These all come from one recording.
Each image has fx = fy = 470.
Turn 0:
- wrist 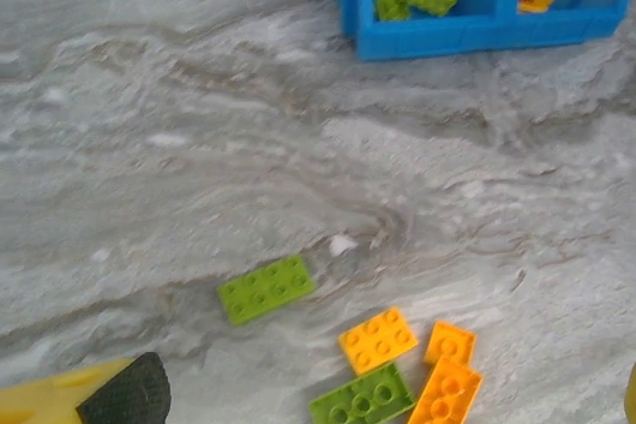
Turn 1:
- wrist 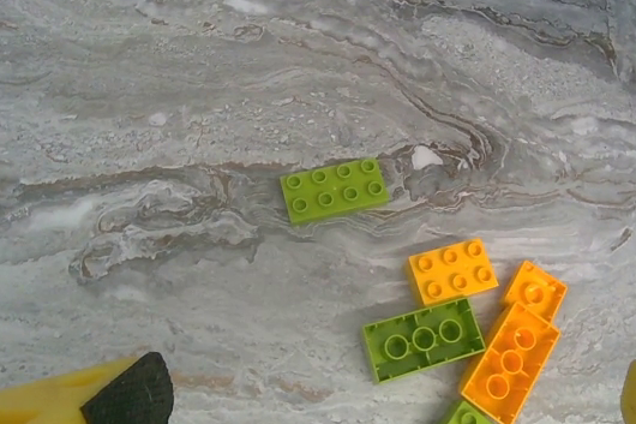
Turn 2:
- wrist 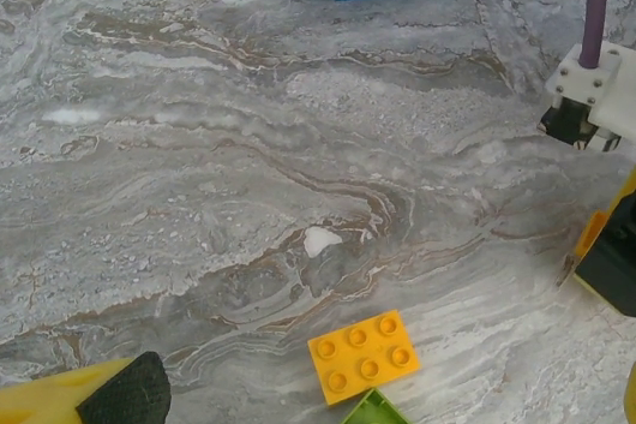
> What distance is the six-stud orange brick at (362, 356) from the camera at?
Roughly 9.0 inches.
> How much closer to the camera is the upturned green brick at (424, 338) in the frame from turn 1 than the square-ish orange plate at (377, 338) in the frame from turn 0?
2.4 inches.
